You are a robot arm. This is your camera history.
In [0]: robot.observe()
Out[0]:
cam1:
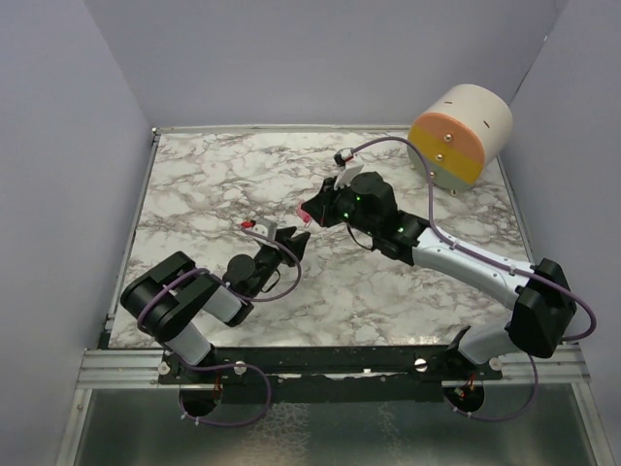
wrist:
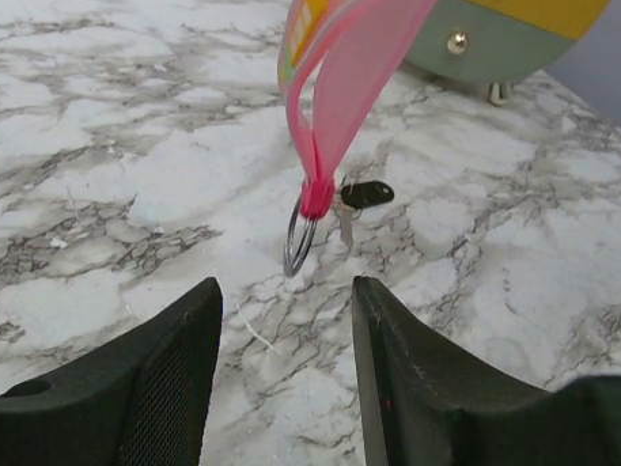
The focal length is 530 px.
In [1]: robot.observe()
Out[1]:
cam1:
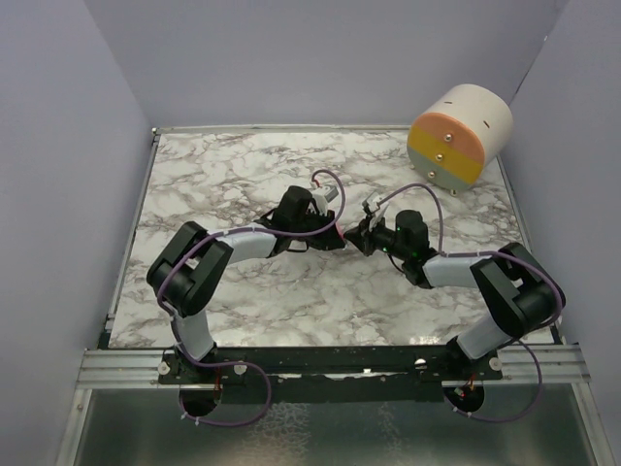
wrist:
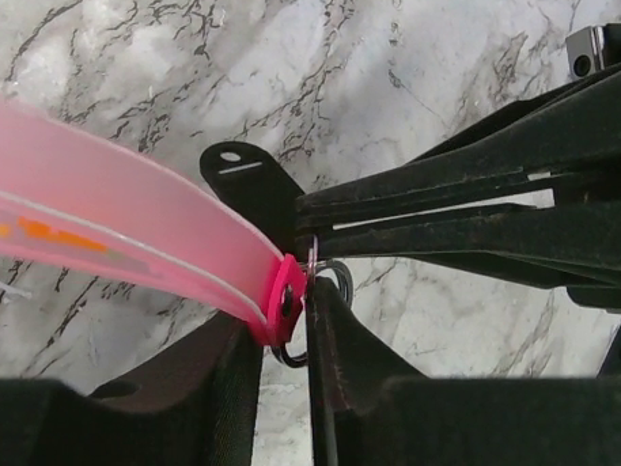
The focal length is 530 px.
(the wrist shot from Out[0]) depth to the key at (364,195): 39 centimeters
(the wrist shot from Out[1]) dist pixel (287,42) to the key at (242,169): 8 centimeters
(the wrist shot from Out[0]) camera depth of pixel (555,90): 67 centimeters
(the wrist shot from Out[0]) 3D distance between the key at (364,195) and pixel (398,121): 13 centimeters
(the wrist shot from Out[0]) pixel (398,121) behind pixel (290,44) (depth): 38 centimeters
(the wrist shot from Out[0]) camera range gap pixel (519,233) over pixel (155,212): 10 centimeters
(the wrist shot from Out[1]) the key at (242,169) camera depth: 15 centimeters
